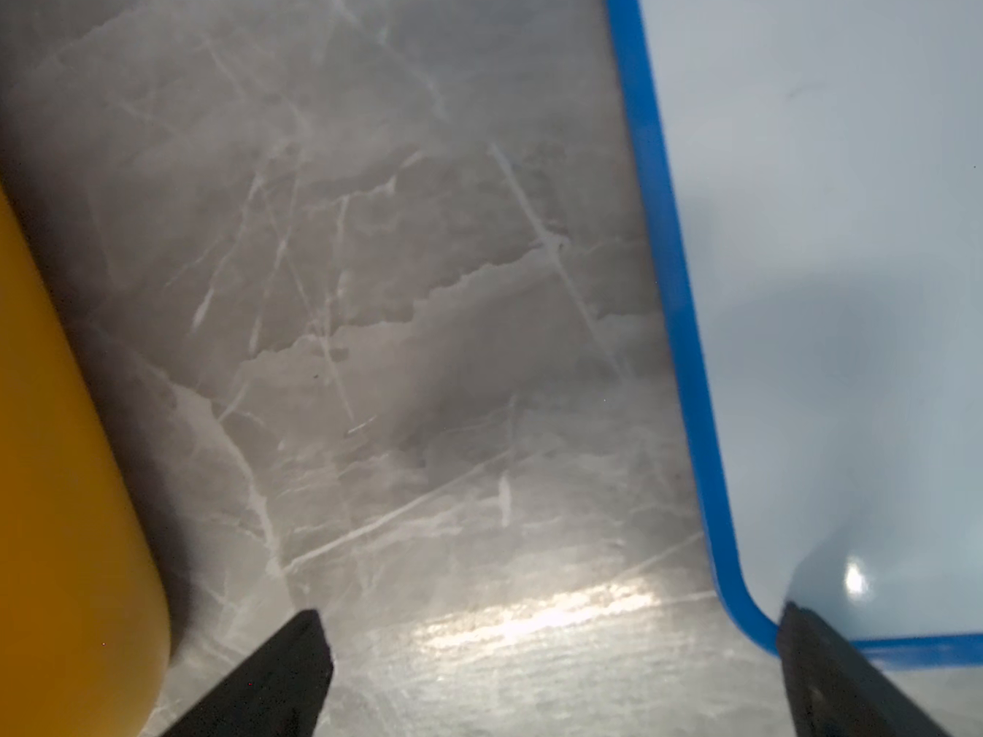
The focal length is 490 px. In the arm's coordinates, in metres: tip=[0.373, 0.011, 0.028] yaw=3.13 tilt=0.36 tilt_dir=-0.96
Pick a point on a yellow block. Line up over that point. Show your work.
Yellow block: pixel (21, 628)
Spot straight below the gripper: (576, 579)
Gap right in the image ≈ -0.105 m
Gap up in the image ≈ -0.001 m
Image right, in the arm's axes = (cos(yaw), sin(yaw)) = (cos(3.13), sin(3.13)) = (-1.000, 0.012)
Image up, in the arm's axes = (-sin(yaw), cos(yaw)) = (-0.012, -1.000)
Move = gap right * image right + gap up * image up = -0.105 * (-1.000, 0.012) + (-0.001) * (-0.012, -1.000) = (0.105, 0.000) m
Target = tip + move = (0.373, 0.011) + (0.105, 0.000) = (0.478, 0.011) m
Distance to move = sqrt(0.105^2 + 0.000^2) = 0.105 m
Lined up before moving (within 0.02 m)? 0.105 >= 0.02, so no
